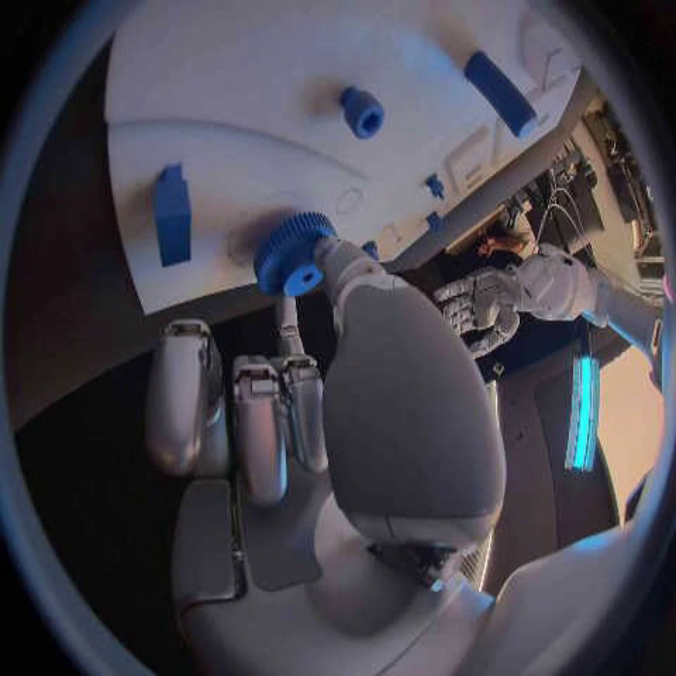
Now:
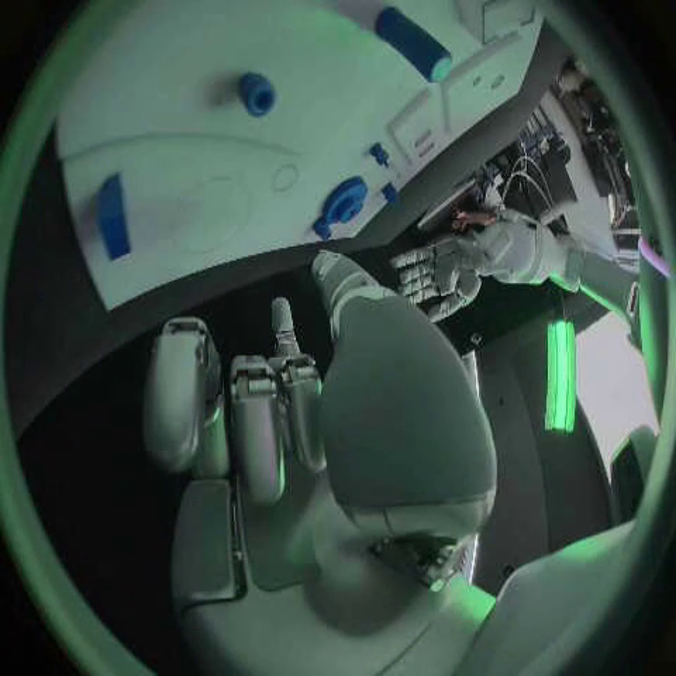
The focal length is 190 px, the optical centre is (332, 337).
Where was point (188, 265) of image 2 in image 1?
[238, 278]
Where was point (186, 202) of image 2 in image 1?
[249, 212]
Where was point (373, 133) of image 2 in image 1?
[433, 164]
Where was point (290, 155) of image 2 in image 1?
[359, 179]
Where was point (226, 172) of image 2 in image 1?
[295, 187]
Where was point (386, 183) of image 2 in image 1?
[432, 212]
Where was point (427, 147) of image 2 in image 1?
[475, 179]
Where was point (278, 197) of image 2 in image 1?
[337, 219]
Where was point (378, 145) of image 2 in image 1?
[434, 176]
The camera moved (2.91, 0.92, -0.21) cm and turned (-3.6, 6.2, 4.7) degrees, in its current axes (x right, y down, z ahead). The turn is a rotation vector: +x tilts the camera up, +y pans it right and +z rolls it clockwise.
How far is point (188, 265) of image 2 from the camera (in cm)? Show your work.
In image 1: (238, 278)
Lens distortion: too large to triangulate
Depth ≈ 12.9 cm
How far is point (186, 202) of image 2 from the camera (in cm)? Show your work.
In image 1: (249, 212)
Lens distortion: too large to triangulate
Depth ≈ 8.5 cm
